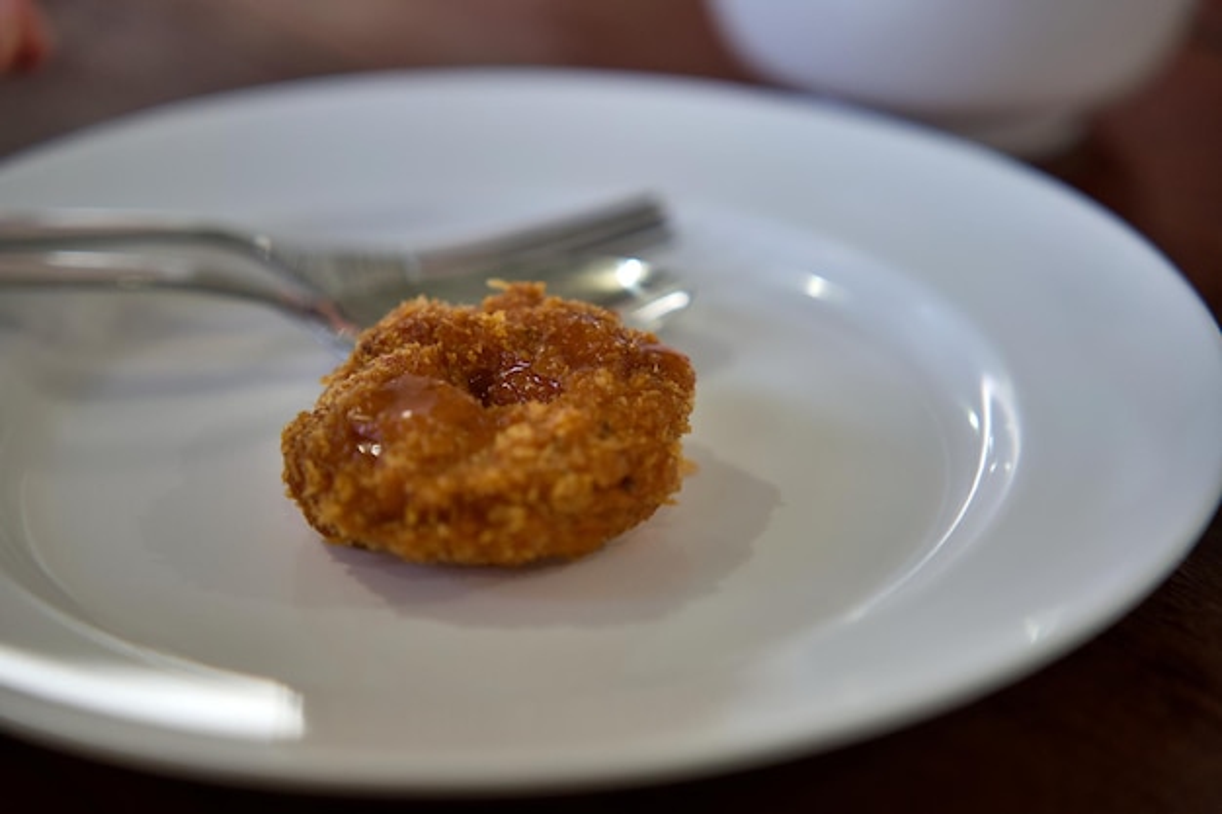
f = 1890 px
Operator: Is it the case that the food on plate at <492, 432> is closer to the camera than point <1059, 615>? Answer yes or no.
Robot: no
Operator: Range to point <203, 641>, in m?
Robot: 0.23m
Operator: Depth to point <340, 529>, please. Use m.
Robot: 0.23m
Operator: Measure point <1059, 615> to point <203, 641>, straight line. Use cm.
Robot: 10cm
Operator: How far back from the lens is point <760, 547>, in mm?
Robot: 241mm
